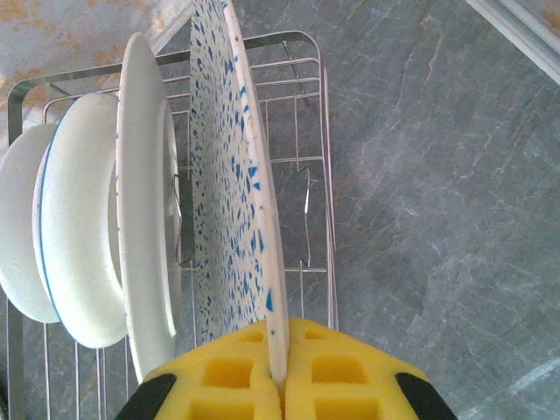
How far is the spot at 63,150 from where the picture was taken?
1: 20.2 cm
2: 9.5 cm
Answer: 1
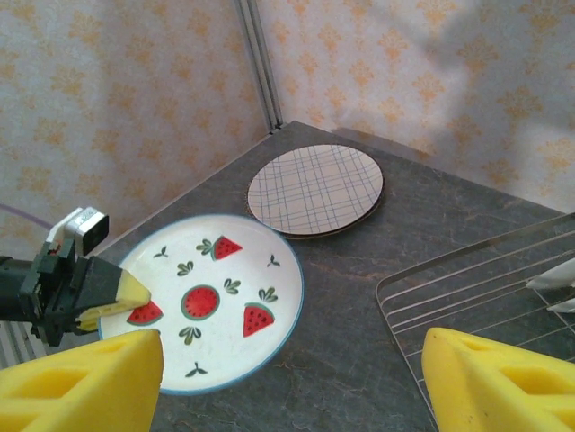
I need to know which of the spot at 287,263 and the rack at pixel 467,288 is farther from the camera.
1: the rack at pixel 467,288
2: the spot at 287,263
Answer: 1
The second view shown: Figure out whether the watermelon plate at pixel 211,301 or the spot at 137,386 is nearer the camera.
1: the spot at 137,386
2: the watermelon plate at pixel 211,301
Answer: 1
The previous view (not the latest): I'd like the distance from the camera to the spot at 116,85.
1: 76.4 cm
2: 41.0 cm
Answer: 2
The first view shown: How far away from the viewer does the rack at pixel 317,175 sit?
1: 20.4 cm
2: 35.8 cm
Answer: 2
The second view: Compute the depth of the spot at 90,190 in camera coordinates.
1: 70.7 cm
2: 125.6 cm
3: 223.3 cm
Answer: 1
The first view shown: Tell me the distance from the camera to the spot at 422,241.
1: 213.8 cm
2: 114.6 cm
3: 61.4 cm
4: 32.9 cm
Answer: 4
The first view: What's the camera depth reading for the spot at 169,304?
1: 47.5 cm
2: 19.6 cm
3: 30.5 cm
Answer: 2
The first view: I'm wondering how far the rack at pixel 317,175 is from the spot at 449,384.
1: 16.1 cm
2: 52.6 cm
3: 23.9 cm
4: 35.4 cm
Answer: 3
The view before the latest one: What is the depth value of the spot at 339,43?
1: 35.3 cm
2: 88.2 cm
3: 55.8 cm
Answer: 1
